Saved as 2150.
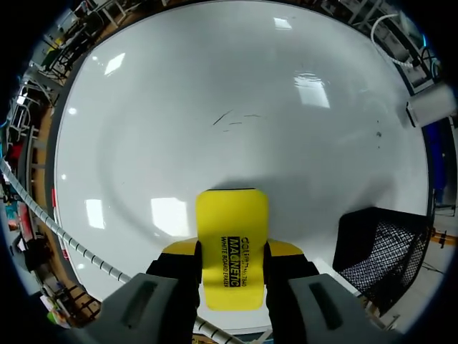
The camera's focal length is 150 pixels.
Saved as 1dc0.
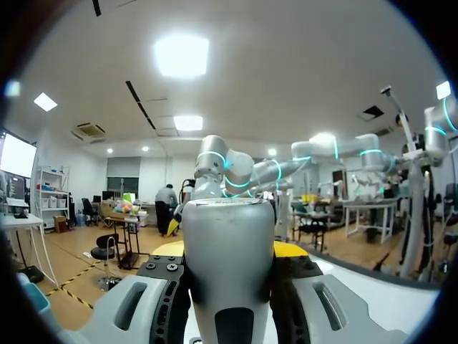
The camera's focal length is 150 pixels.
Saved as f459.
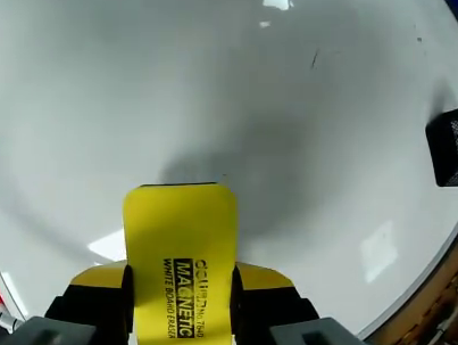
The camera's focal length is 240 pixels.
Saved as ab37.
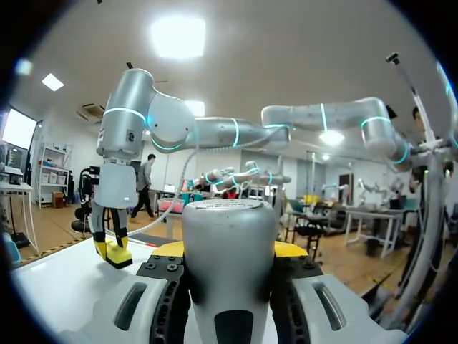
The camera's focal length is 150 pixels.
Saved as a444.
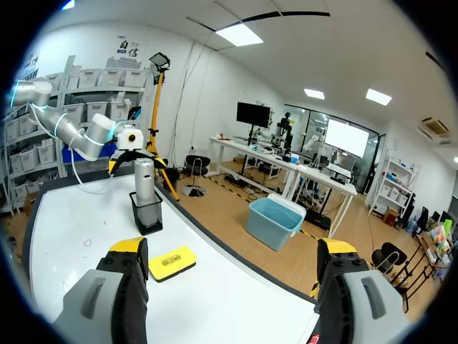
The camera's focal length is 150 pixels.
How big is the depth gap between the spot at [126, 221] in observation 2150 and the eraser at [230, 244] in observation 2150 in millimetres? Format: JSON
{"value_mm": 41}
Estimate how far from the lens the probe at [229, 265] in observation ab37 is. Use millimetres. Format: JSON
{"value_mm": 64}
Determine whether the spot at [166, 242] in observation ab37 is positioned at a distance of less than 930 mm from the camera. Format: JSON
{"value": true}
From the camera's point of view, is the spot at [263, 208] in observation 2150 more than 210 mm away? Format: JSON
{"value": false}
